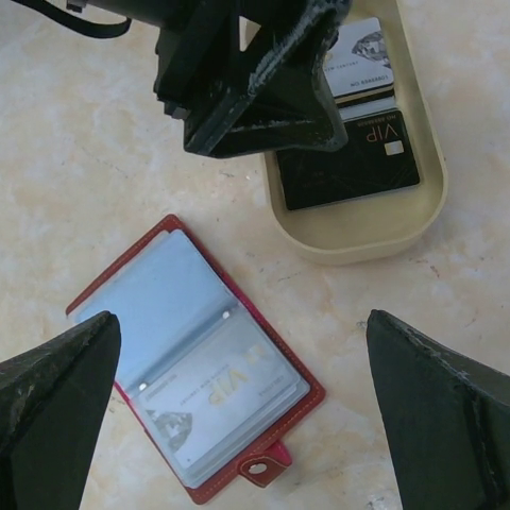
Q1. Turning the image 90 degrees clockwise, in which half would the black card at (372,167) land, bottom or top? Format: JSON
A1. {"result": "bottom"}

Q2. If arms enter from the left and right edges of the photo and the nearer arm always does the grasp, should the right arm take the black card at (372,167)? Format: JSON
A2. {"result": "yes"}

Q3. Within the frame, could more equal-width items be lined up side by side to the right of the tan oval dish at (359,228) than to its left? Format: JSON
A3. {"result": "no"}

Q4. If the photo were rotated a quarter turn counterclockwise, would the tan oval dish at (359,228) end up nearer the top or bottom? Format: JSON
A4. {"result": "top"}

